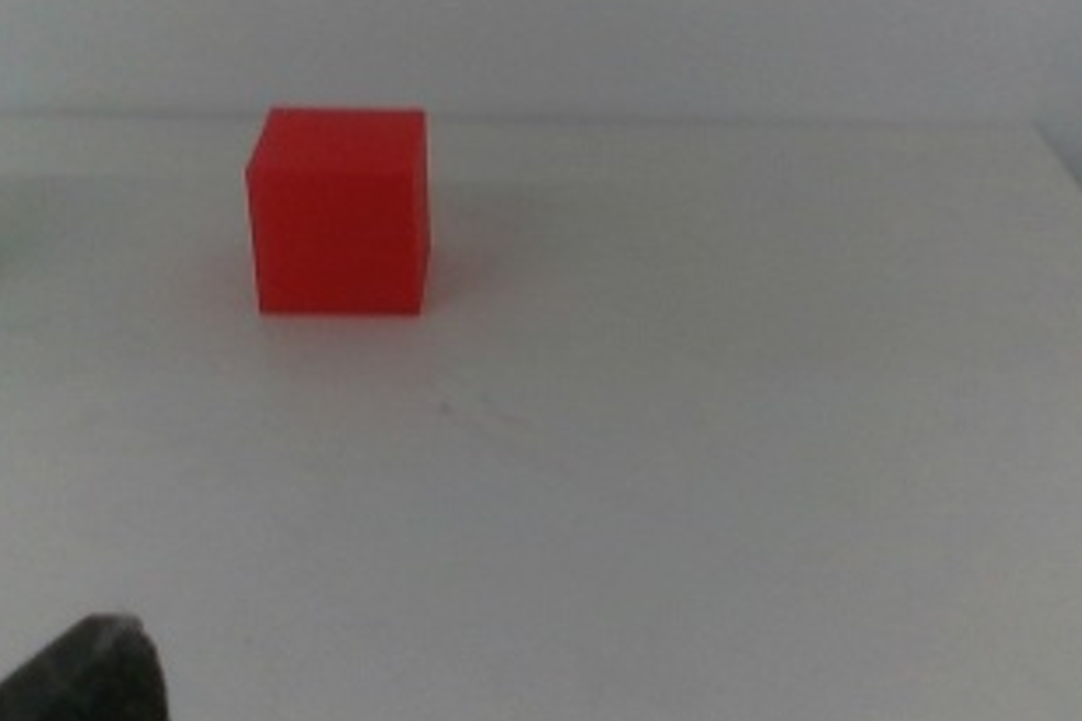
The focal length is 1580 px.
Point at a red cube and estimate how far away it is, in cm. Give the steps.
Location: (334, 176)
Edge pixels: (337, 110), (337, 313)
Apparent span = 313 - 110 = 203 px
Real span ≈ 6.5 cm
Distance from the camera = focal length · real span / apparent span = 1580 · 6.5 / 203 = 50.6 cm
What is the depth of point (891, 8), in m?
0.635
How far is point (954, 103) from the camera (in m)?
0.656
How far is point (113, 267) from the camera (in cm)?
50.3
